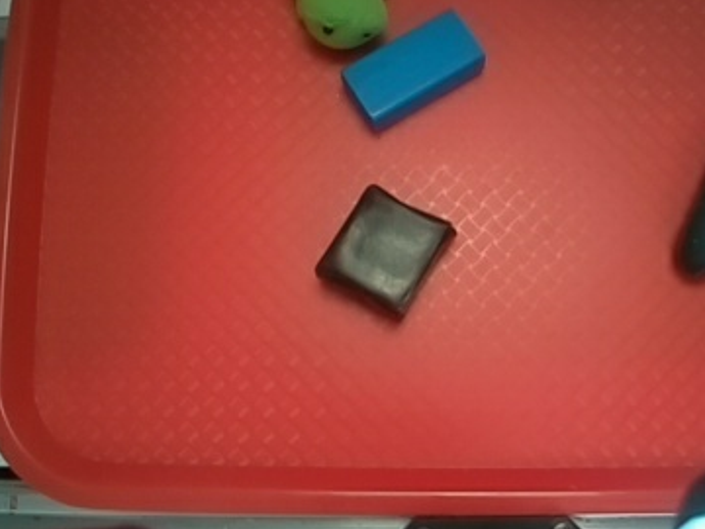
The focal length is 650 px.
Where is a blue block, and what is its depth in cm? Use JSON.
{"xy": [412, 69], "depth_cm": 28.5}
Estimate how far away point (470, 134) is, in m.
0.30
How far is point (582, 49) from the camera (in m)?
0.31
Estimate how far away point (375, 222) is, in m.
0.28
